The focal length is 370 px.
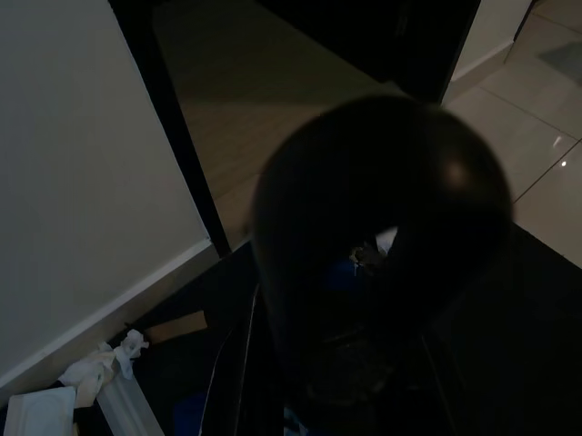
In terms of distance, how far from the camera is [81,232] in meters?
0.542

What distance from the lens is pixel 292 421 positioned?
0.072 metres

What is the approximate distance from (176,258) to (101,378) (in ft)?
0.871

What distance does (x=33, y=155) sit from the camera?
42.8 cm

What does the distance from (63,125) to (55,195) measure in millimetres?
103

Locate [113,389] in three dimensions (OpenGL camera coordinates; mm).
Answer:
(-342, -333, -693)

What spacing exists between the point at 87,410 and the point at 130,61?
2.070 feet

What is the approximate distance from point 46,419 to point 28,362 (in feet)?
0.346

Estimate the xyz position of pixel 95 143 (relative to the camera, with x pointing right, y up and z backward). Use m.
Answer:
(-0.254, 0.092, -0.468)

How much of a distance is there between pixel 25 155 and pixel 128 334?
1.450 feet

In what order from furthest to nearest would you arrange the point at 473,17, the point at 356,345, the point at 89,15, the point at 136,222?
the point at 473,17 → the point at 136,222 → the point at 89,15 → the point at 356,345

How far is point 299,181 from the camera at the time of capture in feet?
0.139

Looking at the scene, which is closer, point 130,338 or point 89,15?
point 89,15

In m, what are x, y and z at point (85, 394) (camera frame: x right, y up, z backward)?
(-0.386, -0.337, -0.679)

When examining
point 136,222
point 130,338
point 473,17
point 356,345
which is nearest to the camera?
point 356,345

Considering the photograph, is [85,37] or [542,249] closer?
[85,37]

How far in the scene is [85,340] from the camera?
27.11 inches

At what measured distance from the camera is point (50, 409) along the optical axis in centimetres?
64.9

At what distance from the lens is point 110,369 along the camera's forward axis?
2.314ft

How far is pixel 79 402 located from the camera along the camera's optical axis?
674 mm

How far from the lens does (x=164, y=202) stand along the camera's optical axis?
0.616m

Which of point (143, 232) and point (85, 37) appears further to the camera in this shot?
point (143, 232)

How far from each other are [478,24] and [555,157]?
40.6 cm
